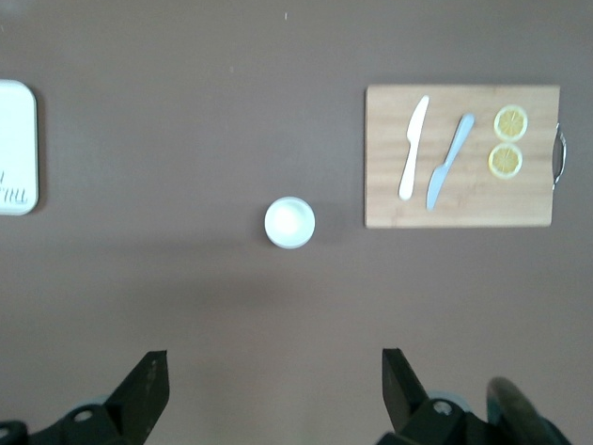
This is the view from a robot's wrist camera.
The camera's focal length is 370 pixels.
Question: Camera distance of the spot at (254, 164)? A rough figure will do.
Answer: 63 centimetres

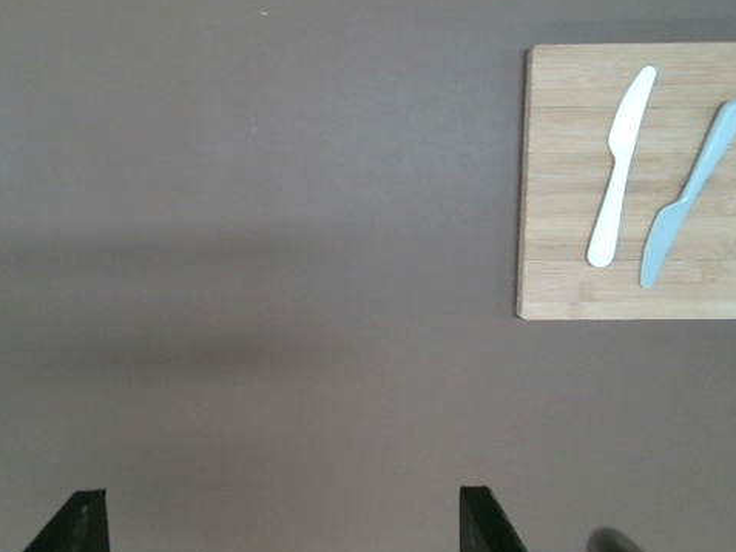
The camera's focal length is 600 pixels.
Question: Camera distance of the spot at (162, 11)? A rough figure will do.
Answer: 50 centimetres

